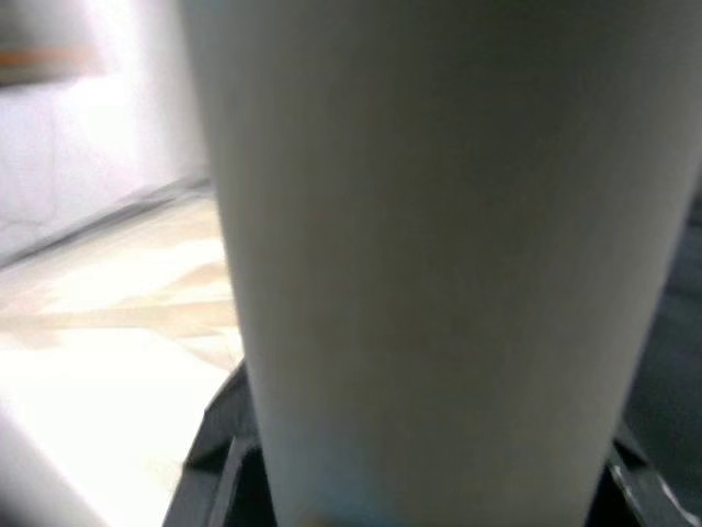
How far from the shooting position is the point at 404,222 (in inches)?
1.79

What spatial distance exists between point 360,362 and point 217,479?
0.091 feet

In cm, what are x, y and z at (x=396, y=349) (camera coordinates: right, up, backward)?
(0.5, -1.1, -5.0)

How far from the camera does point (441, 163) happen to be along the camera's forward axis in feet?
0.14

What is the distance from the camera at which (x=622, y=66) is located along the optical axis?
41mm

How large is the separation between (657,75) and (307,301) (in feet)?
0.14

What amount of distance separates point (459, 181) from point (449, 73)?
0.033 feet

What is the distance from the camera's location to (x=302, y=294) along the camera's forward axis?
2.02 inches

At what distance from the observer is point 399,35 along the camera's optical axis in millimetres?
40

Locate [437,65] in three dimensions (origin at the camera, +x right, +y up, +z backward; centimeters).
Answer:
(0.8, 1.8, -4.1)

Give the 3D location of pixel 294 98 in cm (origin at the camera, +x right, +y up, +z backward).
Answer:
(-0.6, 1.6, -4.4)

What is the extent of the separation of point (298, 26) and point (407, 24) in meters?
0.01

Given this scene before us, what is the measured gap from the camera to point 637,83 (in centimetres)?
4.2

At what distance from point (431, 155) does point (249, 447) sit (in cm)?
4.8

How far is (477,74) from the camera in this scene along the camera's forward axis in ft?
0.13

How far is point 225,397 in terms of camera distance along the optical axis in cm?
7.0

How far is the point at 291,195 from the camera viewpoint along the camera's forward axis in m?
0.05
